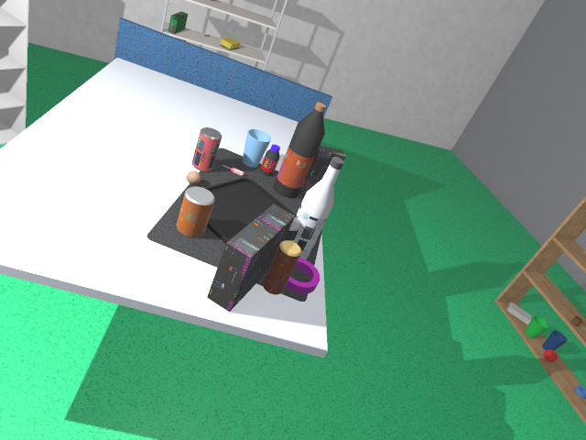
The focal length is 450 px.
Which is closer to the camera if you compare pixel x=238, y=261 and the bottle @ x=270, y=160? Pixel x=238, y=261.
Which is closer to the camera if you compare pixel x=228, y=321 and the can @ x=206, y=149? Pixel x=228, y=321.
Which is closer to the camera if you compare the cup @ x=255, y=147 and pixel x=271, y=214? Pixel x=271, y=214.
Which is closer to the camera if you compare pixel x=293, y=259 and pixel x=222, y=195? Pixel x=293, y=259.
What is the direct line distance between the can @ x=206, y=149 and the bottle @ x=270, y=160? 9.0 inches.
